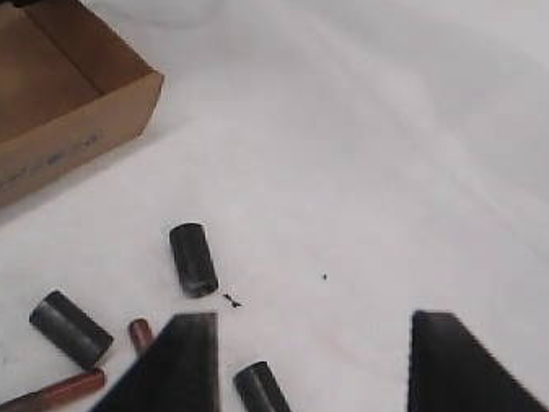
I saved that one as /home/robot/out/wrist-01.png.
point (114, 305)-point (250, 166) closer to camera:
point (114, 305)
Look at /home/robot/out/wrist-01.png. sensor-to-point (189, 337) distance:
10.7 cm
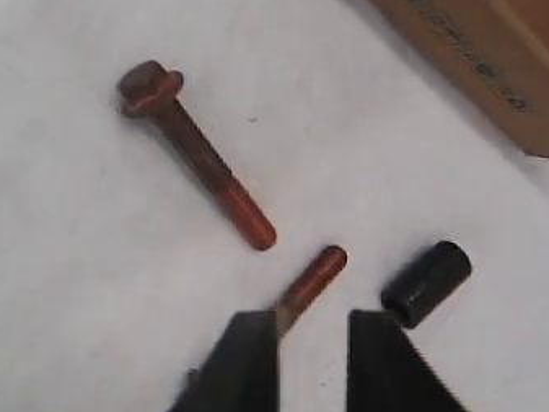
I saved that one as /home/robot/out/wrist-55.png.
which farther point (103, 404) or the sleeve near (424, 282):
the sleeve near (424, 282)
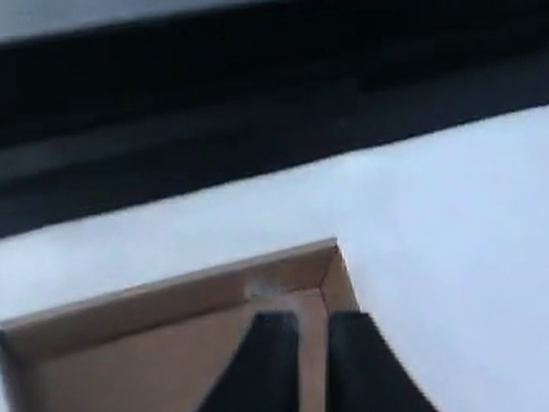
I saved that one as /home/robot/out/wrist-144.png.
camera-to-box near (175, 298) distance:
35.3 cm
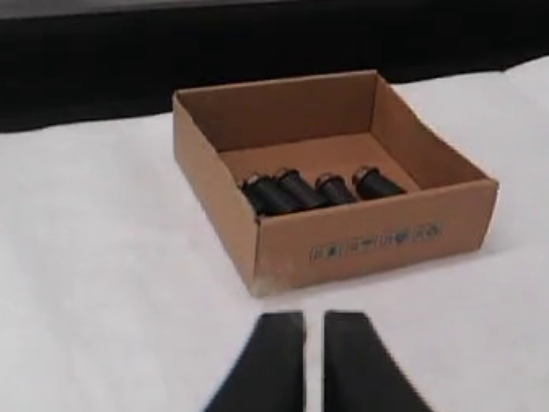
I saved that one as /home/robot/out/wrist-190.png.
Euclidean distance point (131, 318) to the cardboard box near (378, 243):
13.9 cm
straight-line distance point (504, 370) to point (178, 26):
36.2 cm
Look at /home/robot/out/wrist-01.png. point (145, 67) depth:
39.3 cm
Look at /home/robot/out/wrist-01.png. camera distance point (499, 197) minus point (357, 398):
10.9 cm
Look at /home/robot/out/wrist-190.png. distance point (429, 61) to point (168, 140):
29.0 cm
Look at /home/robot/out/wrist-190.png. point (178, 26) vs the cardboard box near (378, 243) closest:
the cardboard box near (378, 243)
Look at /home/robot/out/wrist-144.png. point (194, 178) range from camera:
41.1 cm
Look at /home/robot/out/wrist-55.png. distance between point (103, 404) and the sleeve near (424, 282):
11.5 cm
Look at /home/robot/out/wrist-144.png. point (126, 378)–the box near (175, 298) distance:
4.6 cm
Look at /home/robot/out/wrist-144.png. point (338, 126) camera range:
43.4 cm
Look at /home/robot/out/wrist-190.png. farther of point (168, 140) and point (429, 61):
point (429, 61)
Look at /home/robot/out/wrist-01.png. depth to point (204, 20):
49.6 cm
